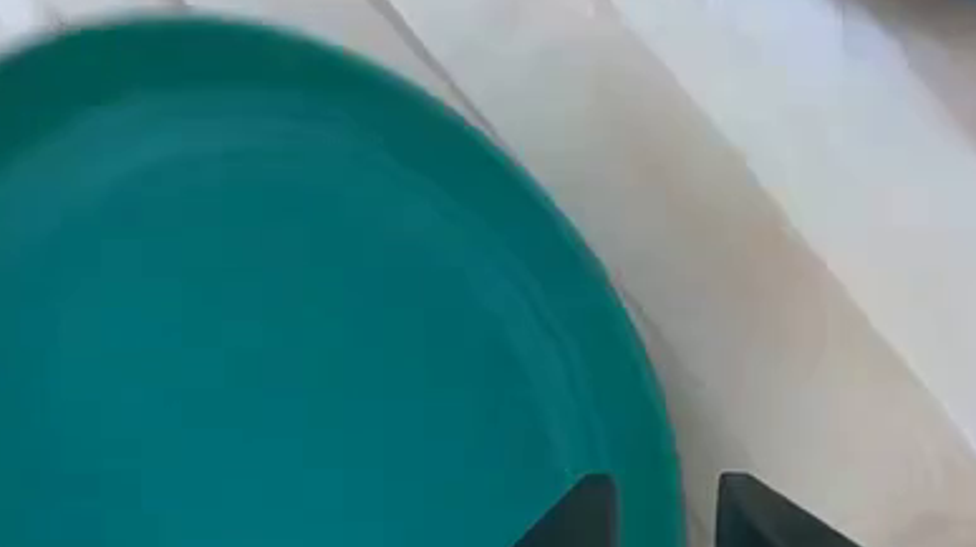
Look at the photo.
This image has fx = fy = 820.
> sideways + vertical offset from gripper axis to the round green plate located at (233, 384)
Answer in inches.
4.4 in to the left, 1.3 in down
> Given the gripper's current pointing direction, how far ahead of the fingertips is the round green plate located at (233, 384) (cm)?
12.2 cm
